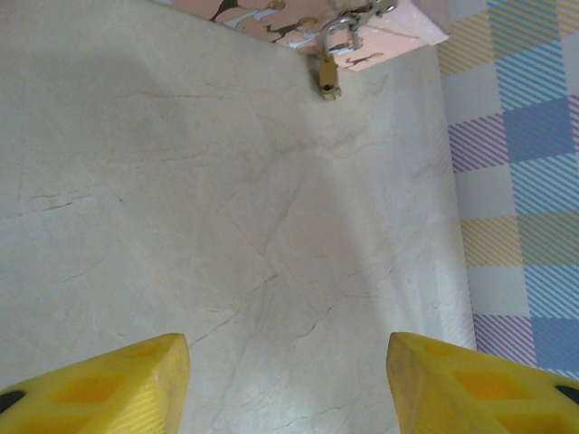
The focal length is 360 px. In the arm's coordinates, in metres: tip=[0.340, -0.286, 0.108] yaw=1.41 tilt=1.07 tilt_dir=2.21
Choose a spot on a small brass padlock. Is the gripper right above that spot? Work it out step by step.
Small brass padlock: pixel (327, 76)
Where the gripper would land: (119, 334)
Error right in the image ≈ 0.132 m
Error up in the image ≈ 0.179 m
Image right, in the arm's axes = (cos(yaw), sin(yaw)) = (cos(1.41), sin(1.41)) = (0.160, 0.987)
Image up, in the arm's axes = (-sin(yaw), cos(yaw)) = (-0.987, 0.160)
Move = error right * image right + error up * image up = 0.132 * (0.160, 0.987) + 0.179 * (-0.987, 0.160) = (-0.156, 0.159) m
New position = tip + move = (0.340, -0.286) + (-0.156, 0.159) = (0.184, -0.127) m
Length of the move = sqrt((-0.156)^2 + 0.159^2) = 0.223 m
Lined up (within 0.02 m)? 0.223 >= 0.02, so no
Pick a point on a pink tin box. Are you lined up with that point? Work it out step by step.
Pink tin box: pixel (380, 22)
Where the gripper would land: (119, 334)
Error right in the image ≈ 0.118 m
Error up in the image ≈ 0.191 m
Image right, in the arm's axes = (cos(yaw), sin(yaw)) = (cos(1.41), sin(1.41)) = (0.160, 0.987)
Image up, in the arm's axes = (-sin(yaw), cos(yaw)) = (-0.987, 0.160)
Move = error right * image right + error up * image up = 0.118 * (0.160, 0.987) + 0.191 * (-0.987, 0.160) = (-0.170, 0.147) m
New position = tip + move = (0.340, -0.286) + (-0.170, 0.147) = (0.170, -0.139) m
Length of the move = sqrt((-0.170)^2 + 0.147^2) = 0.225 m
Lined up (within 0.02 m)? 0.225 >= 0.02, so no
